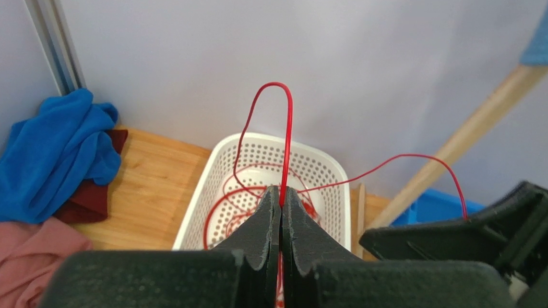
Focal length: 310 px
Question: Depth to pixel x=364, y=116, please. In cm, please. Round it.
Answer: ~51 cm

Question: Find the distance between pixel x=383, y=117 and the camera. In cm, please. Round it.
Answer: ~50 cm

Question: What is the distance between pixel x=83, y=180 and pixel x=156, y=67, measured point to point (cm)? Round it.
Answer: ~21 cm

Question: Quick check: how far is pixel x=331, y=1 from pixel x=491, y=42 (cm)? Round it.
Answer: ~21 cm

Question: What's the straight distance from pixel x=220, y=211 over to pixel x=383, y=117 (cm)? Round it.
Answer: ~32 cm

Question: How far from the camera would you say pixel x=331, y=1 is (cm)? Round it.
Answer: ~39 cm

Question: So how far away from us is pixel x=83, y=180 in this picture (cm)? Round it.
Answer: ~49 cm

